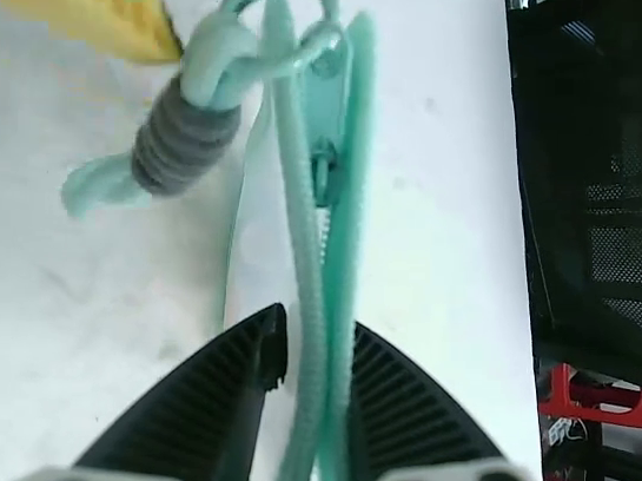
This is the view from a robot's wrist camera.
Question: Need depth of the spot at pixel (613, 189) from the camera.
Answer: Roughly 540 millimeters.

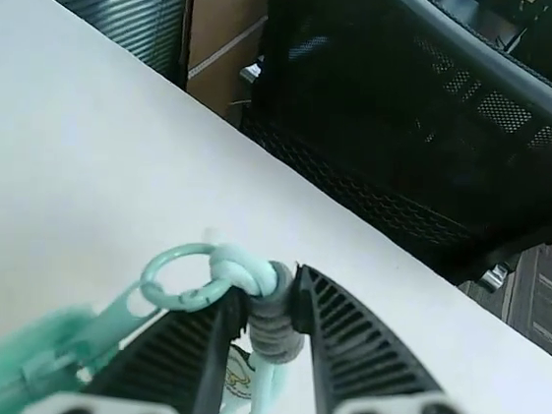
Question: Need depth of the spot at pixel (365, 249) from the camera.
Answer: Roughly 432 millimeters.

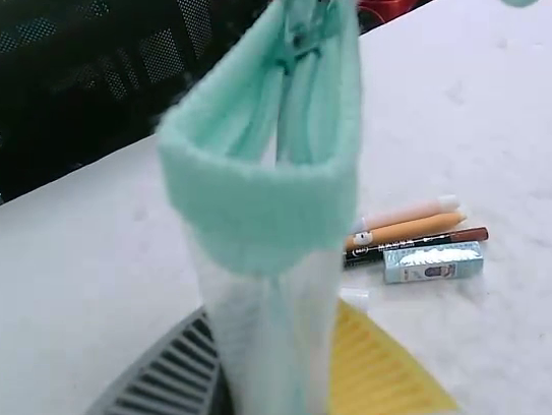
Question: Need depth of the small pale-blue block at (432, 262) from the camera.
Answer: Roughly 271 millimeters.

